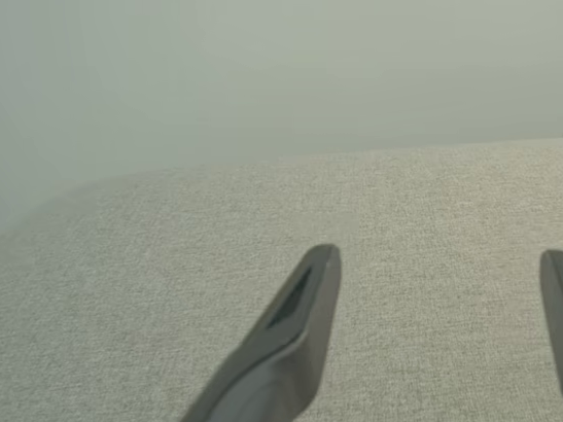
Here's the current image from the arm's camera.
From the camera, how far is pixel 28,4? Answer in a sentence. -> That's 63.8 centimeters.
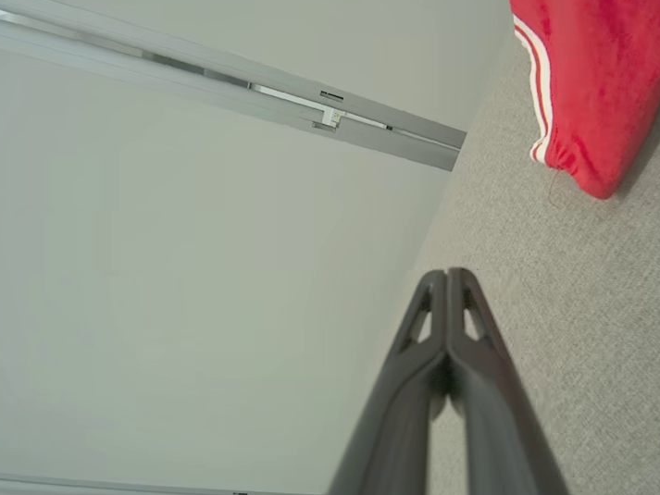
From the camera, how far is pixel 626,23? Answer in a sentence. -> That's 13.8 centimeters.
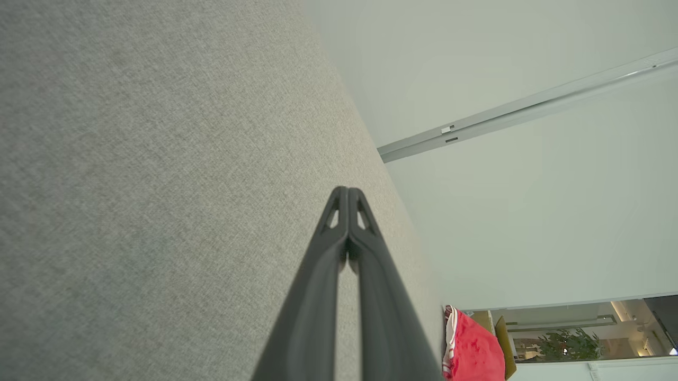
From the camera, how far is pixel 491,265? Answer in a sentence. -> That's 97.4 centimeters.
